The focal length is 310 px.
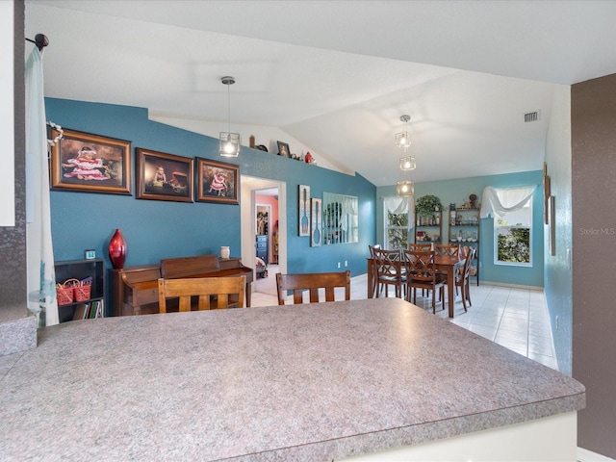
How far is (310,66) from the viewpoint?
9.34 ft

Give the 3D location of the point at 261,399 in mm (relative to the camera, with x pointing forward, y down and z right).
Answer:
(707, 389, -107)

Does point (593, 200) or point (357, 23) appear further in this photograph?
point (593, 200)

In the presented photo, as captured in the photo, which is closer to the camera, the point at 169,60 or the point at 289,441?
the point at 289,441

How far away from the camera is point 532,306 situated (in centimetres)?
468

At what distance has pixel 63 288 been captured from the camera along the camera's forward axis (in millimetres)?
2605

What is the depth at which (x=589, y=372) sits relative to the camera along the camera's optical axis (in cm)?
179

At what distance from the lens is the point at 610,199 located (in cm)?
171

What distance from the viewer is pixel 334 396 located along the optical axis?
0.72 metres

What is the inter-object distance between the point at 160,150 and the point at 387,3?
121 inches

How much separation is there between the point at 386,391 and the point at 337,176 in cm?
603

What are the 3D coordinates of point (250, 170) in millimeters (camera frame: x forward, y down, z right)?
(4594, -900, -857)

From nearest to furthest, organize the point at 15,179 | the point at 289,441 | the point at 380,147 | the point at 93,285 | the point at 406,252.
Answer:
1. the point at 289,441
2. the point at 15,179
3. the point at 93,285
4. the point at 406,252
5. the point at 380,147

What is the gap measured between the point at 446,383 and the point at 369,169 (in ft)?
21.3

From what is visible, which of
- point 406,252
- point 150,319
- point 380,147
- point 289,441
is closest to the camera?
point 289,441

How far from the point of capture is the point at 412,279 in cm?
449

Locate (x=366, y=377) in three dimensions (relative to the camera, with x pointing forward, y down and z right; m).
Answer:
(0.81, 0.39, 0.15)

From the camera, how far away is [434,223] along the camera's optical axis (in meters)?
7.02

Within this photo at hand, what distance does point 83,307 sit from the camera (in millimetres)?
2777

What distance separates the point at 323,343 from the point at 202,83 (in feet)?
8.99

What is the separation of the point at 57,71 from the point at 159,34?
0.93 meters

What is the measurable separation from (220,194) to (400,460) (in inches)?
152

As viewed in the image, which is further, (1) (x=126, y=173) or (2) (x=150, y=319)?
(1) (x=126, y=173)
